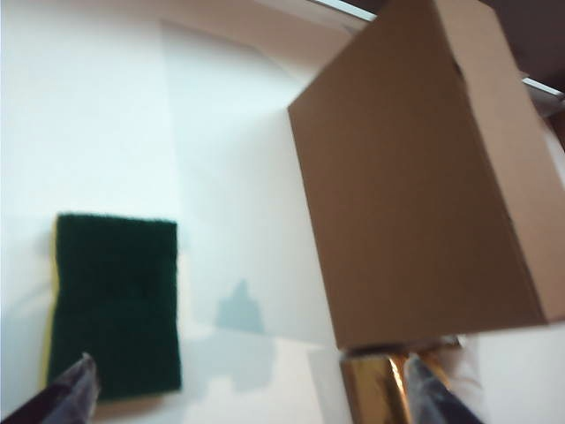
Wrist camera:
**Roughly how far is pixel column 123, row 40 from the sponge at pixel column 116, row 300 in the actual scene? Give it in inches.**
Roughly 8.5 inches in a straight line.

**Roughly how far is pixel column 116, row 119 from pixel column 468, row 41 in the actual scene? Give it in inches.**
Roughly 10.2 inches in a straight line.

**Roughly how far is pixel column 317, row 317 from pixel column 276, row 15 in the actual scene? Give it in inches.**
Roughly 13.2 inches in a straight line.

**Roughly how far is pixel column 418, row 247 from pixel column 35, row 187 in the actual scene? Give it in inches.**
Roughly 9.9 inches in a straight line.

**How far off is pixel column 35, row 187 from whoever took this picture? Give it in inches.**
I'd estimate 10.0 inches.

